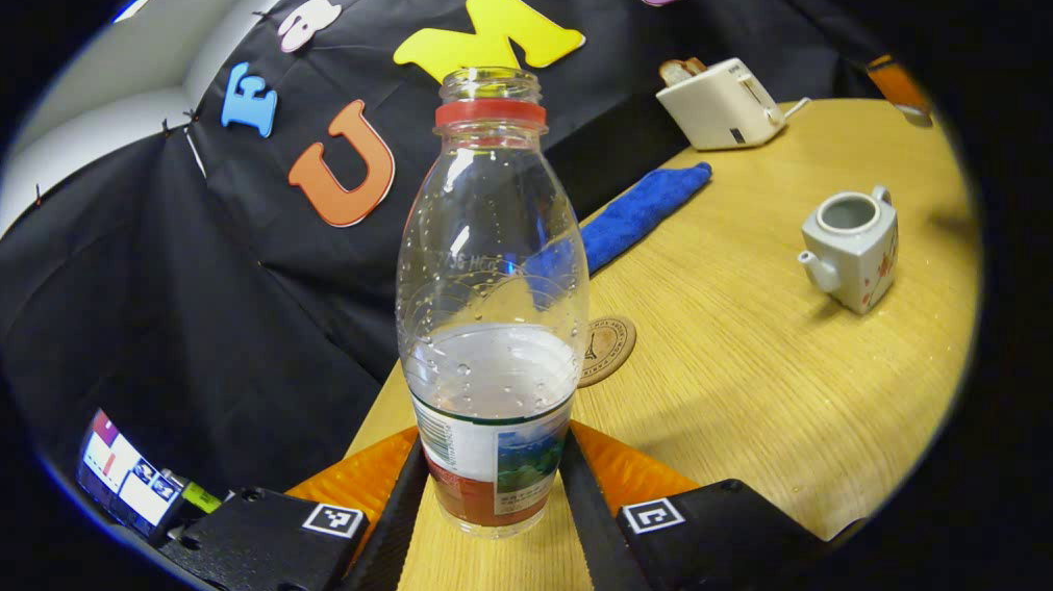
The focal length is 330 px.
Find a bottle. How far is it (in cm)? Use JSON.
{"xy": [492, 260], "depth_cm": 8.3}
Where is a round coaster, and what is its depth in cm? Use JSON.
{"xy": [611, 328], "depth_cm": 31.0}
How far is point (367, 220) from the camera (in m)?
0.685
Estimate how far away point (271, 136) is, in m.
0.647
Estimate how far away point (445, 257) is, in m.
0.085
